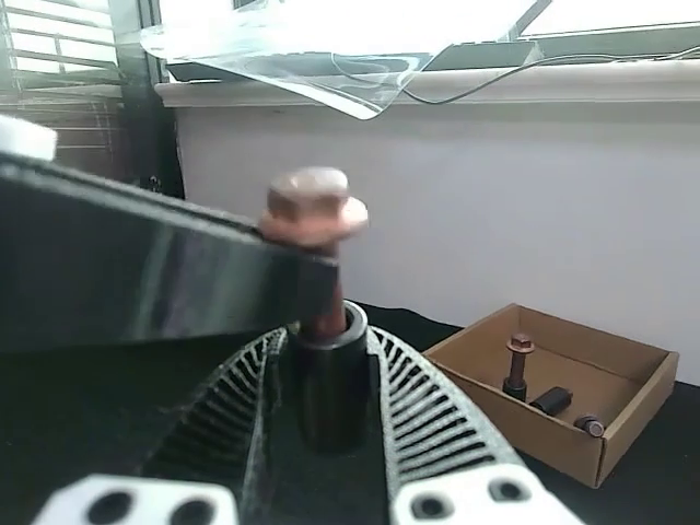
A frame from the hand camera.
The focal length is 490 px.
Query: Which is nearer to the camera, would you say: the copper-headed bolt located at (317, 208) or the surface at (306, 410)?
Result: the copper-headed bolt located at (317, 208)
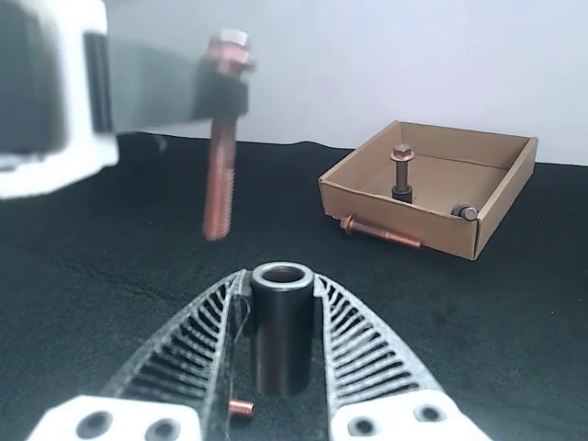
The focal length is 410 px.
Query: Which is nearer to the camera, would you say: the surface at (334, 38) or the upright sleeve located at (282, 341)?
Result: the upright sleeve located at (282, 341)
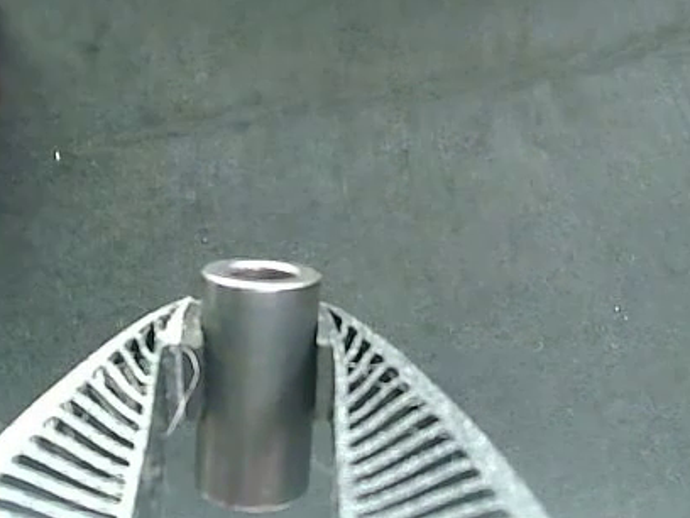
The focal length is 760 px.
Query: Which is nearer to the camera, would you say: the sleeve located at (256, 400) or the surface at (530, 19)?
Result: the sleeve located at (256, 400)
